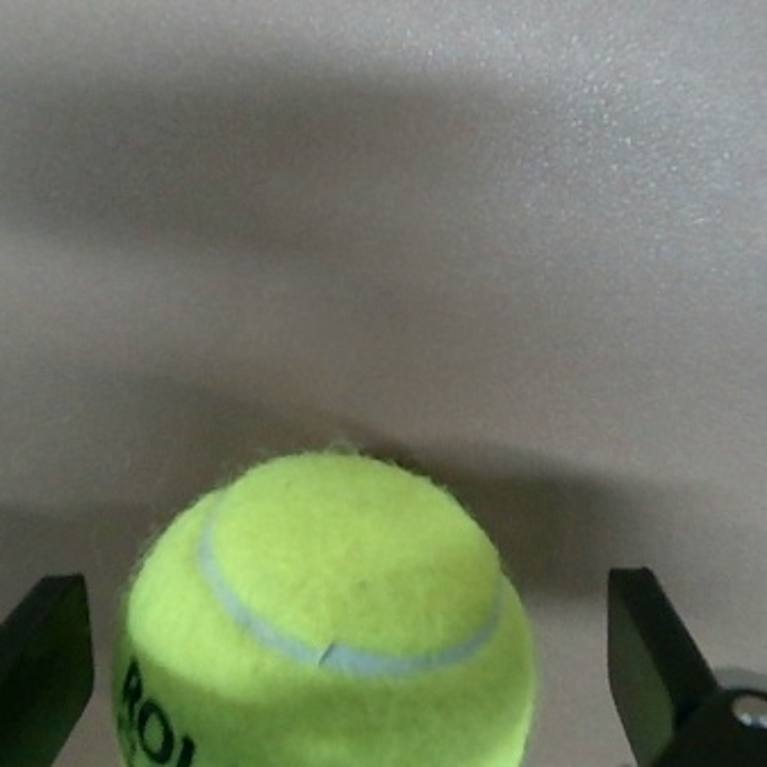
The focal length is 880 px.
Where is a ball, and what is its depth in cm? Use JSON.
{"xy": [324, 656], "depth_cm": 11.7}
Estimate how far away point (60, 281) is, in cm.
16.6
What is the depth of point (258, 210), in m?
0.164
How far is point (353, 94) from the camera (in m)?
0.160
